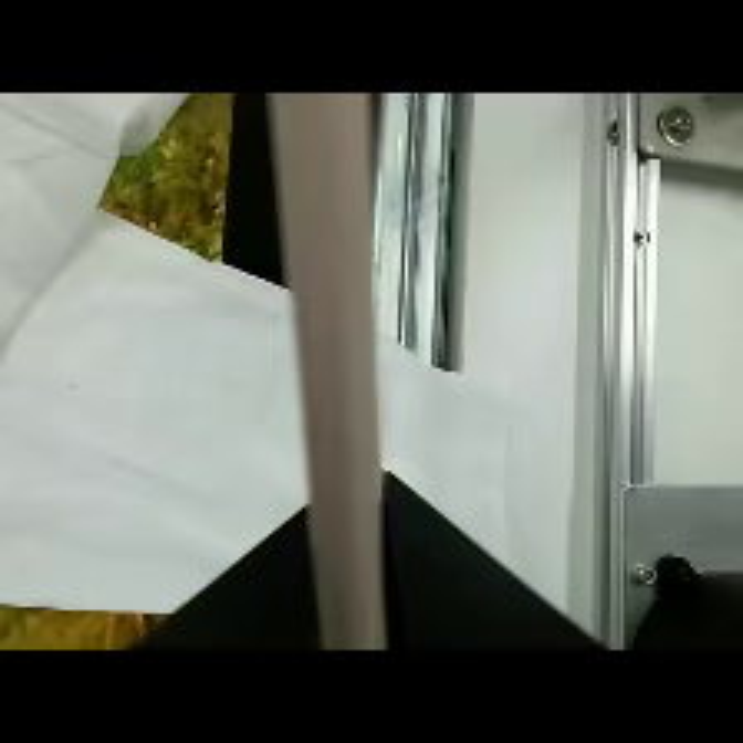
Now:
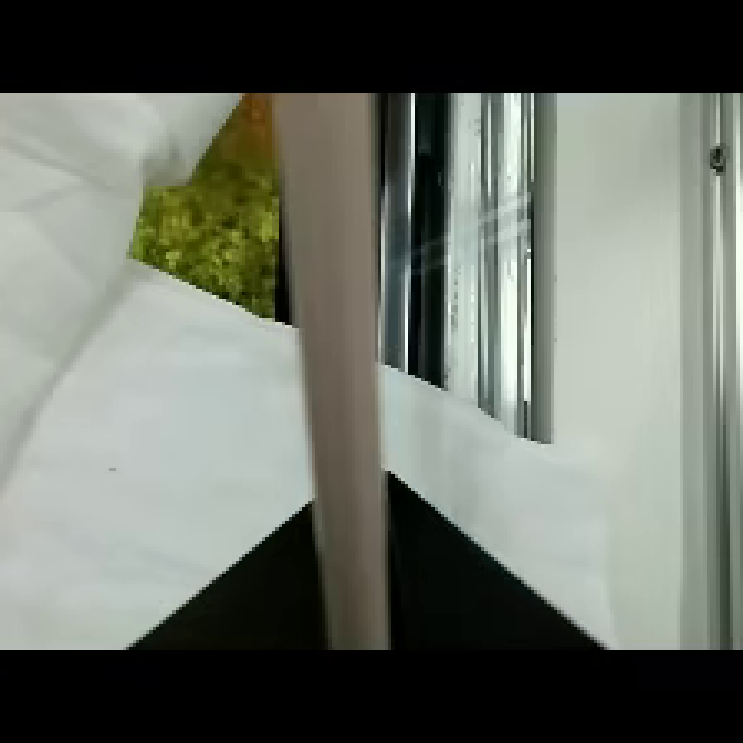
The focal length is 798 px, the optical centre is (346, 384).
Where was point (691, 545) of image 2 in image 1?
[582, 466]
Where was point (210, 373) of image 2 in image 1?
[166, 307]
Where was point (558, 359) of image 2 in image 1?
[470, 304]
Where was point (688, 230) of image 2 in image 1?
[586, 195]
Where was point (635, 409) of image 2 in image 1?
[536, 348]
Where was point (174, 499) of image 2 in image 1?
[134, 413]
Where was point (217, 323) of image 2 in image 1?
[172, 265]
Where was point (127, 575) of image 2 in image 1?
[94, 475]
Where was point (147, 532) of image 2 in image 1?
[111, 440]
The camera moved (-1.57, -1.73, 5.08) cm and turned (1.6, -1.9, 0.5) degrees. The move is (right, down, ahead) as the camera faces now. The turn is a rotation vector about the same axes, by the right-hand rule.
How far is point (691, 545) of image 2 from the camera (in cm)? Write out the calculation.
Same point in image 1: (582, 466)
Lens distortion: small
Corrected for the turn = (582, 466) rotated by (-1.6, 1.9, -0.5) degrees = (613, 487)
Shift in x = 613 - 691 = -78 px
Pixels from centre = 613 - 346 = 267 px
Depth = (focal length * move right - pixels from centre * move ahead) / shift = (798 * (-1.57) - 267 * 5.08) / (-78) = (-1252.86 - 1356.36) / (-78) = -2609.22 / (-78) = 33.5 cm
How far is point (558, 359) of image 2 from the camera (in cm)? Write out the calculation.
Same point in image 1: (470, 304)
Lens distortion: small
Corrected for the turn = (470, 304) rotated by (-1.6, 1.9, -0.5) degrees = (496, 325)
Shift in x = 496 - 558 = -62 px
Pixels from centre = 496 - 346 = 150 px
Depth = (focal length * move right - pixels from centre * move ahead) / shift = (798 * (-1.57) - 150 * 5.08) / (-62) = (-1252.86 - 762) / (-62) = -2014.86 / (-62) = 32.5 cm
